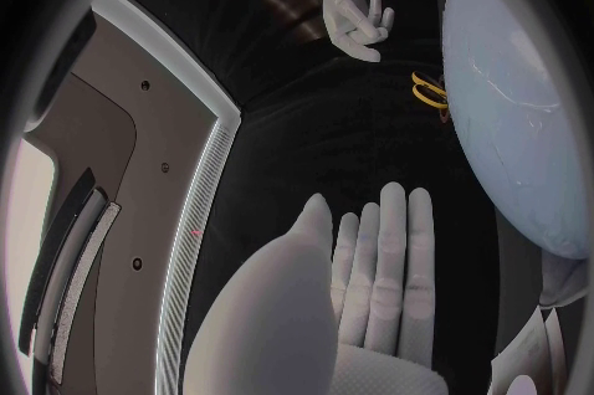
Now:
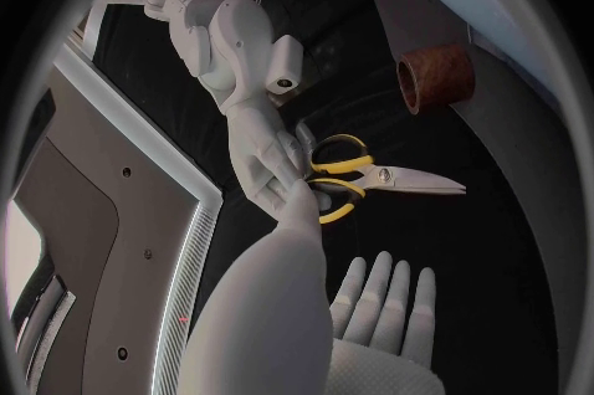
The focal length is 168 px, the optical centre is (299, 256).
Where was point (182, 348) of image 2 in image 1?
[192, 261]
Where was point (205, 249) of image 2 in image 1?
[221, 166]
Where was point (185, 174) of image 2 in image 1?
[206, 90]
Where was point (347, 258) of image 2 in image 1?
[362, 202]
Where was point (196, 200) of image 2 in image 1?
[215, 117]
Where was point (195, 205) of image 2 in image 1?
[213, 122]
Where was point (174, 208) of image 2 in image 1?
[193, 123]
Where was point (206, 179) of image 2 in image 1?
[227, 97]
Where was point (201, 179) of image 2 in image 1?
[222, 96]
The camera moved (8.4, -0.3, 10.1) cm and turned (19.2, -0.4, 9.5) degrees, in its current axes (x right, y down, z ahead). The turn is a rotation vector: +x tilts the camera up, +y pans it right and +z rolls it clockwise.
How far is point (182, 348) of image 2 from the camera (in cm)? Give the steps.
Same point in image 1: (192, 261)
Lens distortion: too large to triangulate
Depth ≈ 104.3 cm
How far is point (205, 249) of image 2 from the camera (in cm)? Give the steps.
Same point in image 1: (221, 166)
Lens distortion: too large to triangulate
Depth ≈ 138.3 cm
